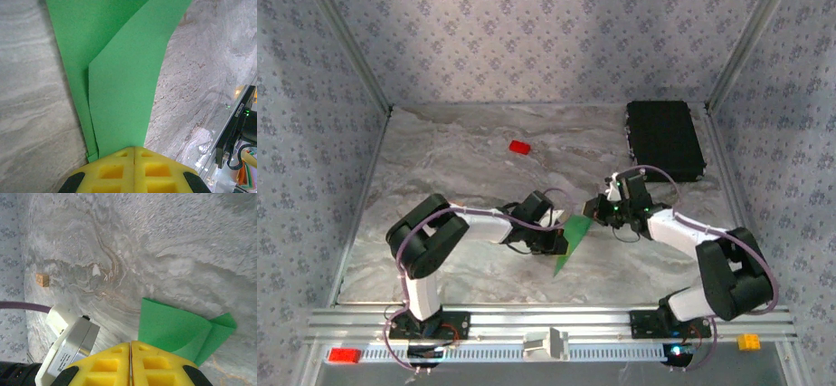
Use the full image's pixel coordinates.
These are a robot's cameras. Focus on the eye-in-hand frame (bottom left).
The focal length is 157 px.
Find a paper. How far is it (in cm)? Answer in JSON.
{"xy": [171, 329], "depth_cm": 14.4}
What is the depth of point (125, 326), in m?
0.193
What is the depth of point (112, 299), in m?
0.209
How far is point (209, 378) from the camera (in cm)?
12.5
